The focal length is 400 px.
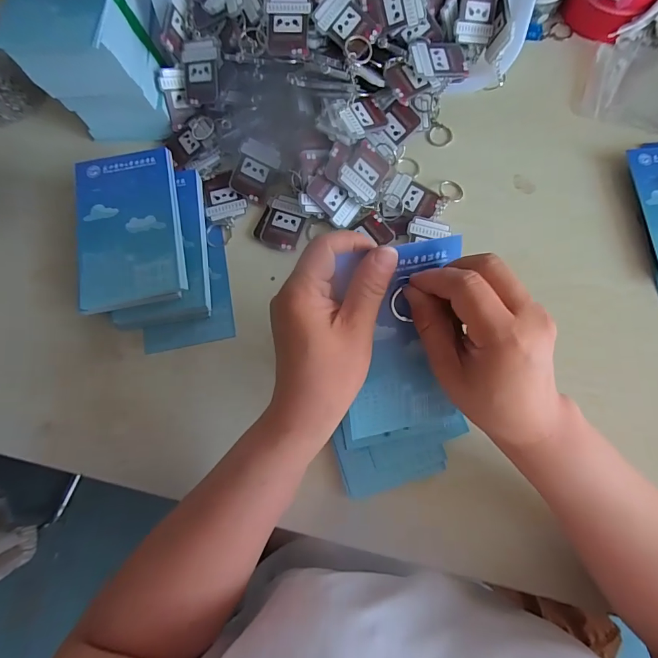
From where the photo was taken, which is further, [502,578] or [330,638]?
[502,578]

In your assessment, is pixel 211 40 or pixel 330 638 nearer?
pixel 330 638

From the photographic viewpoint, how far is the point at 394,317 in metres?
0.243

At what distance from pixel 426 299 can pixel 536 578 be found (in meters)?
0.232

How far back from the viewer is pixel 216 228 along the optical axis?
0.380m

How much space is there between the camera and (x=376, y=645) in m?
0.213

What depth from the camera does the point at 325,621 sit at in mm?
222

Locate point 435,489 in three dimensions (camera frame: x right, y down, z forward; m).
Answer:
(0.087, 0.129, 0.327)

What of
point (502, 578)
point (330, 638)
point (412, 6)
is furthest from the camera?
point (412, 6)

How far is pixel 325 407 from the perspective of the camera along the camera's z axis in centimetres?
22.1

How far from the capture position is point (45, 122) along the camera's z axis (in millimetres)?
421

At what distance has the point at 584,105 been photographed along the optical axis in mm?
386

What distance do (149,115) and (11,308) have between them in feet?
0.689

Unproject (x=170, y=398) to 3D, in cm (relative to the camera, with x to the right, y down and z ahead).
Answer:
(-13.7, 5.9, 35.9)

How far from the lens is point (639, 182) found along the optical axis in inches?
13.74

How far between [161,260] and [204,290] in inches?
1.63

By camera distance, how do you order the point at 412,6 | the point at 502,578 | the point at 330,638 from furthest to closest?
the point at 412,6 > the point at 502,578 > the point at 330,638

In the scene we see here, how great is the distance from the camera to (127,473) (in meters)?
0.336

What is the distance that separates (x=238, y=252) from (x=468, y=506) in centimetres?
29.2

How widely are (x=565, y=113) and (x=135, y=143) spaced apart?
441mm

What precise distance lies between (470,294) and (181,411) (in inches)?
10.77

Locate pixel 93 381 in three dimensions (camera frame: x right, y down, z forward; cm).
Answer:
(-19.3, 4.2, 34.2)
